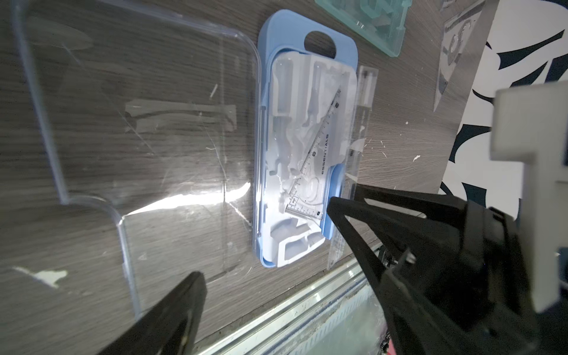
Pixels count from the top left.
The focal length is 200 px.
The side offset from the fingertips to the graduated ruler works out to 1.0 cm right.
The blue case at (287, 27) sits 14.8 cm from the gripper's fingertips.
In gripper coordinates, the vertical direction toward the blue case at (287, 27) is up.
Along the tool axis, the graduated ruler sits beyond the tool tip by 9.0 cm.
